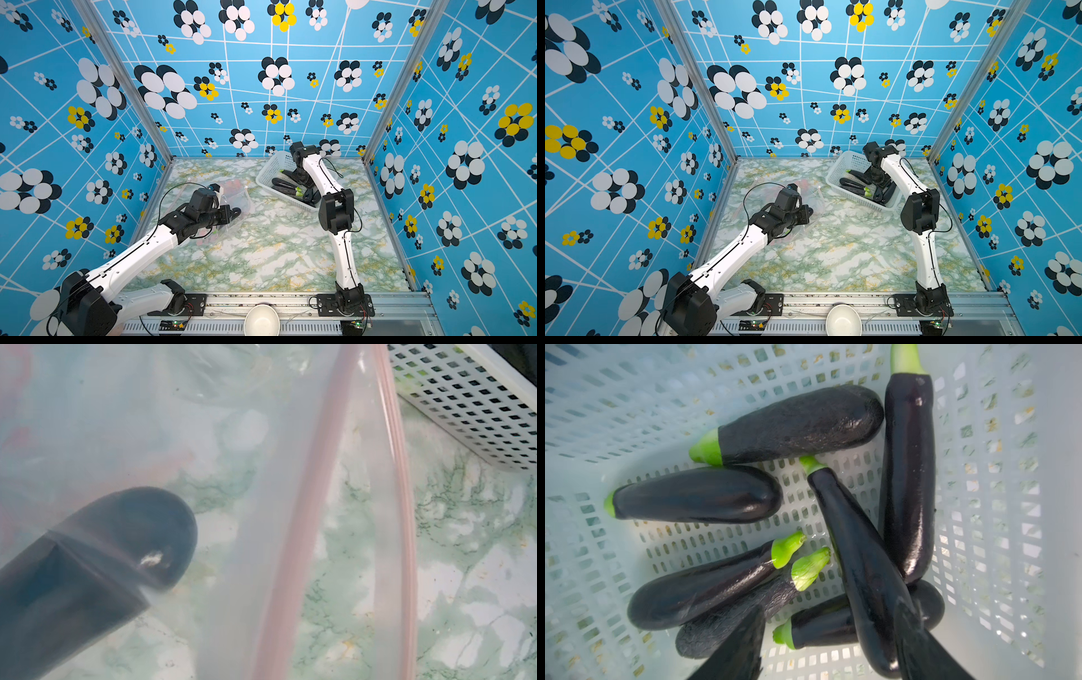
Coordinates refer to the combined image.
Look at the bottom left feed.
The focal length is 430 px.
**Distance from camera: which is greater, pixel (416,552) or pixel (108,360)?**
pixel (416,552)

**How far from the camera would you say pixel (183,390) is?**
about 275 mm

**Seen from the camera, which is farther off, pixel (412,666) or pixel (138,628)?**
pixel (412,666)

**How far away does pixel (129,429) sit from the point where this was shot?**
about 254 mm

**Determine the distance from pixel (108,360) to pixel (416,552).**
about 262 mm

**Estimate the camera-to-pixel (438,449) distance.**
about 392 mm

